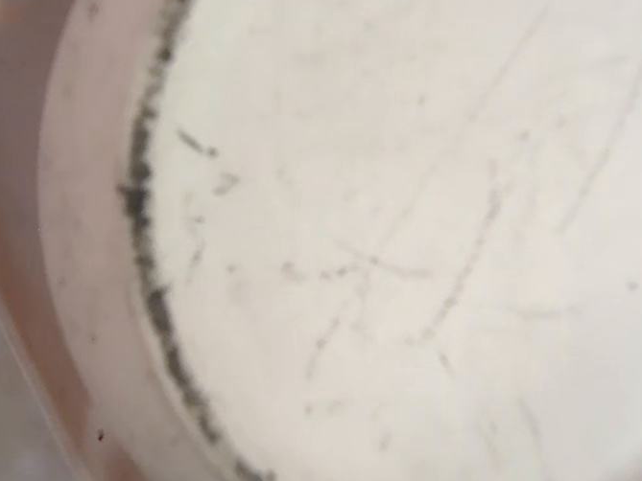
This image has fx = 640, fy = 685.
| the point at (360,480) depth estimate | 56 mm |
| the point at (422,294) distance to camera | 57 mm |
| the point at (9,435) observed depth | 141 mm |
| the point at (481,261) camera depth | 58 mm |
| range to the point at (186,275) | 51 mm |
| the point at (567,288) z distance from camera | 59 mm |
